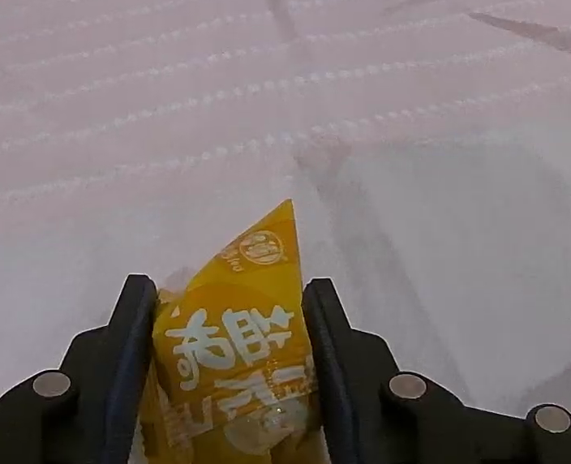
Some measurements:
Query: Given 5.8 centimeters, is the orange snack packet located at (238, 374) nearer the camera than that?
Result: no
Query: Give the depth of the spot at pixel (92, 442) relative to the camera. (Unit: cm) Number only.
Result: 6.8
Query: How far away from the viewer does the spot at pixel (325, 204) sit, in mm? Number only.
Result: 154
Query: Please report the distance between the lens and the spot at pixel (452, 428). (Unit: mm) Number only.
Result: 72
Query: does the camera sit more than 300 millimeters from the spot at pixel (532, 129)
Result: no
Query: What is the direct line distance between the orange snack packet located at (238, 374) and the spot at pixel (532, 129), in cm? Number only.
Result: 14.0
